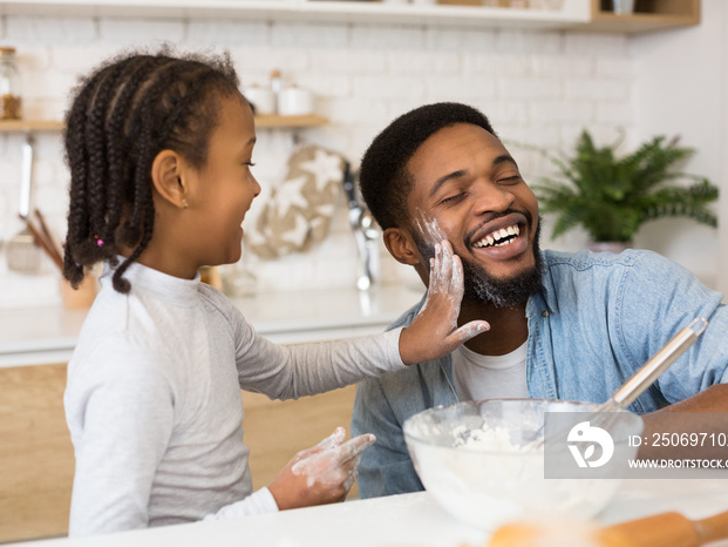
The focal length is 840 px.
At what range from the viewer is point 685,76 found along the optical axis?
3.12 m

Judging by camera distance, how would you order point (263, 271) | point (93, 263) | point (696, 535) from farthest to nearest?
point (263, 271)
point (93, 263)
point (696, 535)

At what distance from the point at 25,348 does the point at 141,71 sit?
1236 millimetres

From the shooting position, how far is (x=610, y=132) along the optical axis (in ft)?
10.8

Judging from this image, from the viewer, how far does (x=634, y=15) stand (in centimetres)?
297

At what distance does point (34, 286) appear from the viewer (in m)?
2.64

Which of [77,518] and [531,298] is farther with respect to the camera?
[531,298]

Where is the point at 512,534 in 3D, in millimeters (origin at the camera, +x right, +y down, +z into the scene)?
(124, 218, 701)

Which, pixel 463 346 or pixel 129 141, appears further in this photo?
pixel 463 346

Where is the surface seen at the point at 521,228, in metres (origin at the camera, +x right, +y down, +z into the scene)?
(0.26, -0.07, 1.39)

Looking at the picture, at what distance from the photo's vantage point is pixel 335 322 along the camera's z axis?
7.48 ft

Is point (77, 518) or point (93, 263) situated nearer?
point (77, 518)

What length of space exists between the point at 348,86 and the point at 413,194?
151 centimetres

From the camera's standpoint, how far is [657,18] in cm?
300

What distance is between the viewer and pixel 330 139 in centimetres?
288

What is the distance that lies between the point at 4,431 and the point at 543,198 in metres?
1.88

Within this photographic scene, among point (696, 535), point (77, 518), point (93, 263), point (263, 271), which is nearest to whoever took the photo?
point (696, 535)

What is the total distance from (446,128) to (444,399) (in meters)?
0.47

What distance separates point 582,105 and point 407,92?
0.73m

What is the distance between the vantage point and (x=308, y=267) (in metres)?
2.90

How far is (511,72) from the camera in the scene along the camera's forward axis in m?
3.08

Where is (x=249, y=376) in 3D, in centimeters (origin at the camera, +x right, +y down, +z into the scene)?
(-18, 16, 128)

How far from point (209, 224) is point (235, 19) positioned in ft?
6.00
